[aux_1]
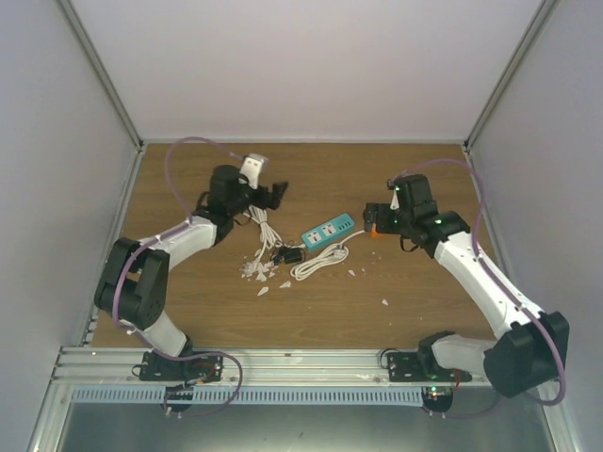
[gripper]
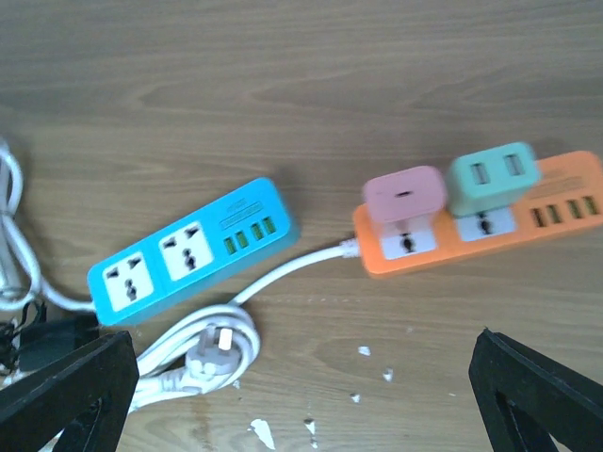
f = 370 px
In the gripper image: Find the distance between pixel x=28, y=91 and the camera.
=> It's about 37.1 cm away.
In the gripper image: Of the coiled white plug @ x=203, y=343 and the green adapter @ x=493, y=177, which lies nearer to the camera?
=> Looks like the green adapter.
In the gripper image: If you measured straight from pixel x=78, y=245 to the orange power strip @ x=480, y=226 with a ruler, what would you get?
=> They're about 32.2 cm apart.
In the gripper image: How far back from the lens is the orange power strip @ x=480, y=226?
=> About 23.3 cm from the camera.
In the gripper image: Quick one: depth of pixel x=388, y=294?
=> Maybe 26.4 cm.
